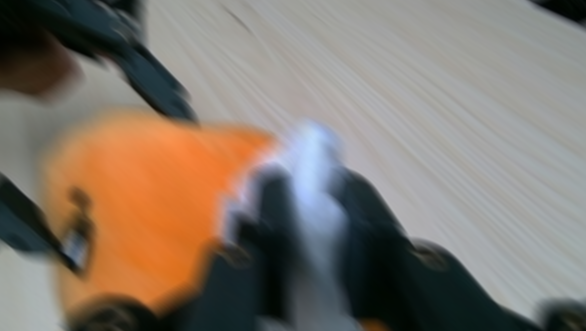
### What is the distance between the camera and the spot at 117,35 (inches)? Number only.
4.9

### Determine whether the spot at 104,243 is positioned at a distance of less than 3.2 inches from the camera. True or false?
false

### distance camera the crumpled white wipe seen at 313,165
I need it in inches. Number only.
3.6

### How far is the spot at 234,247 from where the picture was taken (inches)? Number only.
2.7

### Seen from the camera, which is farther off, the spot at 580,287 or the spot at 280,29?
spot at 280,29

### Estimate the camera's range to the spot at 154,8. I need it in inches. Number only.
15.4

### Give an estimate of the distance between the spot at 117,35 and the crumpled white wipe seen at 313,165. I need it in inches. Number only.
3.5

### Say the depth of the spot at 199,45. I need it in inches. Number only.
13.6

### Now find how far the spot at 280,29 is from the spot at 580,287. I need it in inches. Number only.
12.8

